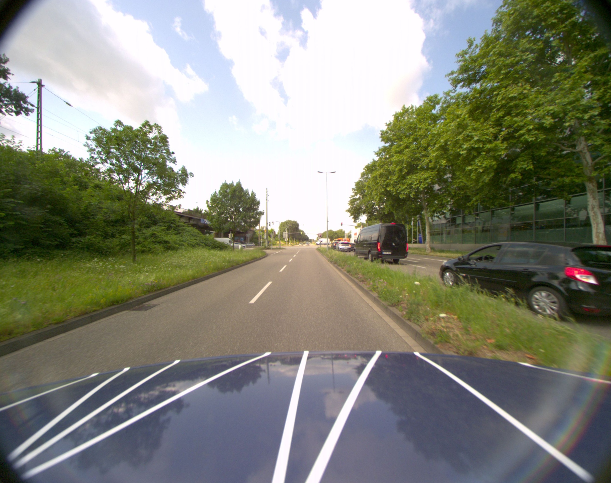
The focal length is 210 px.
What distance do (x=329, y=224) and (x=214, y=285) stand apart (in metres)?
17.7

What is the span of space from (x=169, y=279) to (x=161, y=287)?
1403 mm

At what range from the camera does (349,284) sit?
811 cm

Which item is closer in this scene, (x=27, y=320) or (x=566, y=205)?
(x=27, y=320)

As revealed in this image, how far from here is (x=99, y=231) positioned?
1329cm

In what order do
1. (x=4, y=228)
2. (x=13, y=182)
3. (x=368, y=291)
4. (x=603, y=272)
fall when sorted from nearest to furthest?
1. (x=603, y=272)
2. (x=368, y=291)
3. (x=4, y=228)
4. (x=13, y=182)

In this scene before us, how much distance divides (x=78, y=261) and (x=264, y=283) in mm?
9233

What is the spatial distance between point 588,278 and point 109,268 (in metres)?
15.4

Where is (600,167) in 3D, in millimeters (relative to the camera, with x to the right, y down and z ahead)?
(12945, -3374, 9439)

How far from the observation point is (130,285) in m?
6.95

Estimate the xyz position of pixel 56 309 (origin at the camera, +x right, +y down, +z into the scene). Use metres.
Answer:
(-4.96, 1.29, 4.26)

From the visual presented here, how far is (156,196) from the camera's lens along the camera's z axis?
12.4 m

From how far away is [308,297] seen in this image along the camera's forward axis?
6807 millimetres

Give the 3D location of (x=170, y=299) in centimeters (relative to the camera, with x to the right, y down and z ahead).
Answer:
(-428, 175, 675)

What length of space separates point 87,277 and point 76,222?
21.9 ft

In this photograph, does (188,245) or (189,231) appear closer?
(188,245)

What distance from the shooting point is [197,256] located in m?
16.8

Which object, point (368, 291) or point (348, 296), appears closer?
point (368, 291)

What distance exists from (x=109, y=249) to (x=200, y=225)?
3976 centimetres

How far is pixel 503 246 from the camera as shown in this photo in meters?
26.2

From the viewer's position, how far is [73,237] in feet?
39.1

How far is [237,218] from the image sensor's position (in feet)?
78.5

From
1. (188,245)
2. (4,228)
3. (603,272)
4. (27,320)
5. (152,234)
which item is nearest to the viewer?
(603,272)
